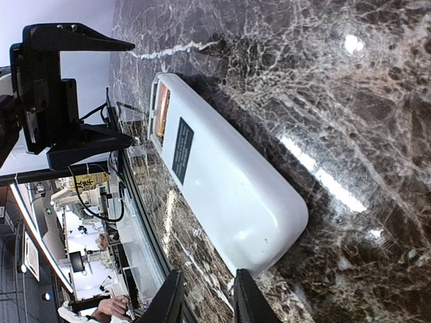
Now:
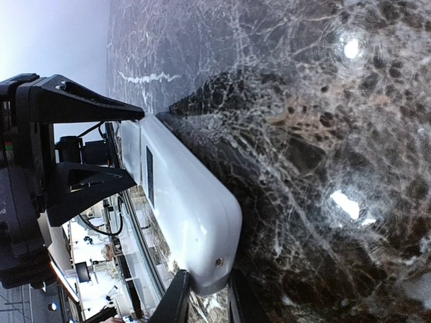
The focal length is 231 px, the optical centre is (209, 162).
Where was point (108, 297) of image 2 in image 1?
[101, 287]
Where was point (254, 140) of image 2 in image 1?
[315, 97]
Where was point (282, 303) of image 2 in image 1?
[338, 268]
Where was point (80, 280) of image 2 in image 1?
[74, 270]
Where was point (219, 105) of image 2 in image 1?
[270, 66]
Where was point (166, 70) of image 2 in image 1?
[196, 39]
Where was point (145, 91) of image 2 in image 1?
[165, 64]
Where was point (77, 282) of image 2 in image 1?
[71, 272]
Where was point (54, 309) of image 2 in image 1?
[48, 299]
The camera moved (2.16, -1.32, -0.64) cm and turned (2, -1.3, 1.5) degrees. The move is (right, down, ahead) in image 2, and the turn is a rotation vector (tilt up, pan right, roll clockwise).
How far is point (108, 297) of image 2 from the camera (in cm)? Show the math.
In image 1: (101, 287)
Lens distortion: too large to triangulate
Estimated depth ≈ 294.4 cm
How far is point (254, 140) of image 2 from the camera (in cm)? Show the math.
In image 1: (315, 97)
Lens distortion: too large to triangulate
Estimated depth ≈ 7.7 cm
